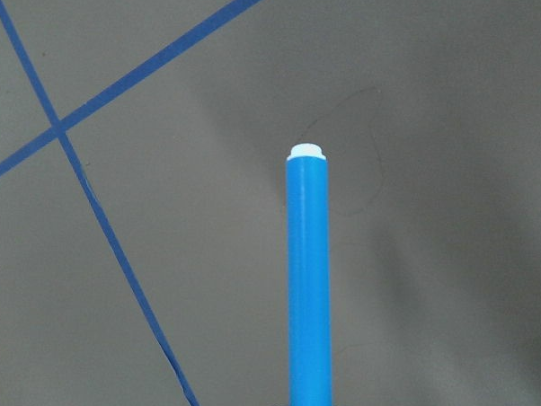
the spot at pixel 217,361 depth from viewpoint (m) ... 0.350
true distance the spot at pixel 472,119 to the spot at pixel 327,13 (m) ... 0.113
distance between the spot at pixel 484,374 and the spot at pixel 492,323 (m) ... 0.038
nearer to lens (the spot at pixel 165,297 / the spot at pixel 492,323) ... spot at pixel 492,323
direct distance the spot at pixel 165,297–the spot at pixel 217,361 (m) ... 0.069
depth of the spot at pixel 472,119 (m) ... 0.252
